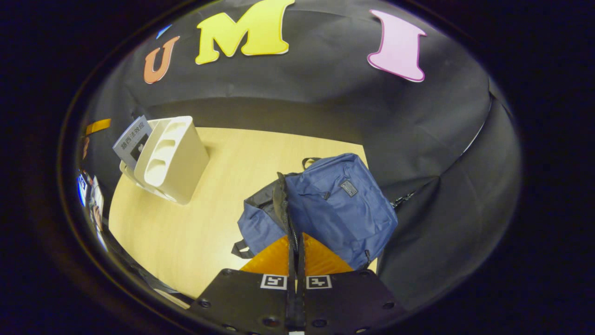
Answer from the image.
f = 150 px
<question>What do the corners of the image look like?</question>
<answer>Dark, from the fisheye lens</answer>
<question>At what distance from the camera does the spot at x=177, y=153 appear in metres? Tell me briefly.</question>
<answer>0.304 metres from the camera.</answer>
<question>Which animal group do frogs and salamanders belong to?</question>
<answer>Frogs and salamanders are amphibians.</answer>
<question>Determine whether the spot at x=415, y=114 is positioned farther from the camera than the square marker located at x=273, y=281.</question>
<answer>yes</answer>
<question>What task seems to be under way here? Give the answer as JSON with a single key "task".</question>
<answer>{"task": "The gripper seems to be handling a blue bag on a table, perhaps to grasp or open it."}</answer>
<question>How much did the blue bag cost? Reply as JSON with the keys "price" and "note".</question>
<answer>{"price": null, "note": "The photo doesn't show what the bag cost."}</answer>
